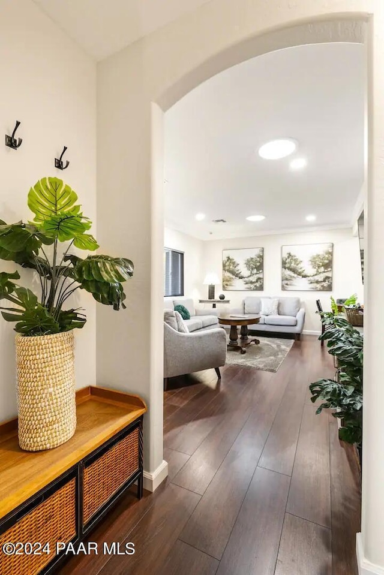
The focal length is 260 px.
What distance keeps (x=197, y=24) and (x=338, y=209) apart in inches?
179

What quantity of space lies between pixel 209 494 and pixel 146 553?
0.45 meters

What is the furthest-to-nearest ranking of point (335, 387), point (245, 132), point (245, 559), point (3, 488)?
point (245, 132)
point (335, 387)
point (245, 559)
point (3, 488)

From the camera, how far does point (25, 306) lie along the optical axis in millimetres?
1042

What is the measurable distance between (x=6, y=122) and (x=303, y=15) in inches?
56.4

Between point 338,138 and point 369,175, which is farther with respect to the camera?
point 338,138

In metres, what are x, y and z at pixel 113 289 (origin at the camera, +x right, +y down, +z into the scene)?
(-0.33, 0.01, 1.08)

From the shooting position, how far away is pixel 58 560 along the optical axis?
1.01 m

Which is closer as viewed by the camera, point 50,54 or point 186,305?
point 50,54

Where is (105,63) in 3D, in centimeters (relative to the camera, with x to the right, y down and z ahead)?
(-56, -147, 168)

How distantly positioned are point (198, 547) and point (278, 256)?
6.31 meters

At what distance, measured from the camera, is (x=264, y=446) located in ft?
6.34

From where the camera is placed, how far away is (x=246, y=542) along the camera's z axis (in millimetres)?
1195

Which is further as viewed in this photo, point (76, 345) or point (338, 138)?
point (338, 138)

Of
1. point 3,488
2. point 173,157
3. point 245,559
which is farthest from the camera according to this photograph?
point 173,157

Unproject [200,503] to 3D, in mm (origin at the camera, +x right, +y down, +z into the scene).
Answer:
(48, 1187, 1407)

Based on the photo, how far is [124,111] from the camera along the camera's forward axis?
1.59 meters

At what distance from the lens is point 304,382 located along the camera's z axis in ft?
10.6

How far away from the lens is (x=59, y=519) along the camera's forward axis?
101 centimetres

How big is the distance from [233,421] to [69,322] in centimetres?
176

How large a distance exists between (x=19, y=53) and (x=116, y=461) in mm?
2102

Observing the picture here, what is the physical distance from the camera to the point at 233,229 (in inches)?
263

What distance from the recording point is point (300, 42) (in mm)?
1255
